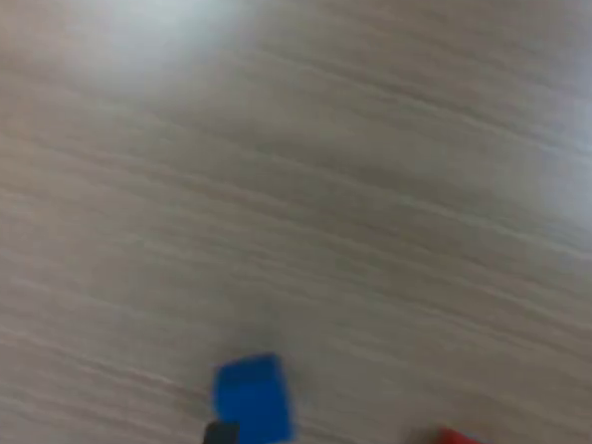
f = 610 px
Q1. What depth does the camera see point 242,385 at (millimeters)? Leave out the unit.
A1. 226

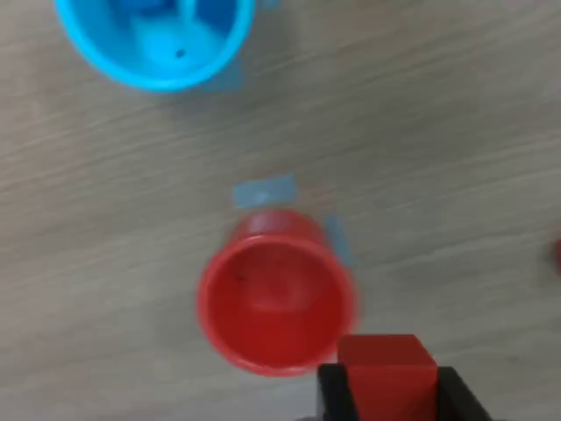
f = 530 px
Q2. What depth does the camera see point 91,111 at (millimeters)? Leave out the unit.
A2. 356

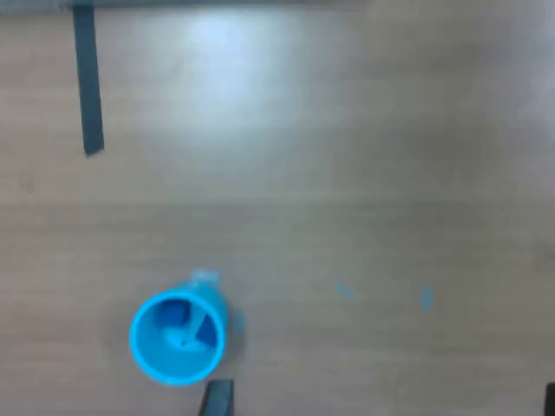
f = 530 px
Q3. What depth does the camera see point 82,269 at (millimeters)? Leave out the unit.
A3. 620

